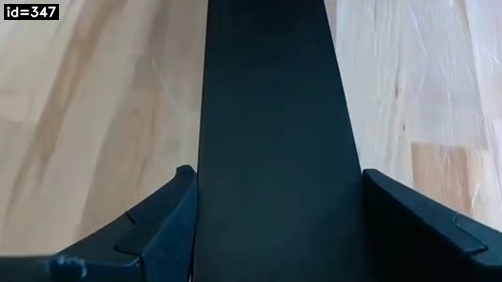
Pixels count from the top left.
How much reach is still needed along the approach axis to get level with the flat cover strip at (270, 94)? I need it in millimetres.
The along-axis distance from the fingertips to the flat cover strip at (270, 94) works out to 11 millimeters.
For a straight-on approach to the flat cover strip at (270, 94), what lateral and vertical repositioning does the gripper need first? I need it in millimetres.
The gripper is lined up with the flat cover strip at (270, 94) once it moves 4 millimeters to the left and 27 millimeters up.
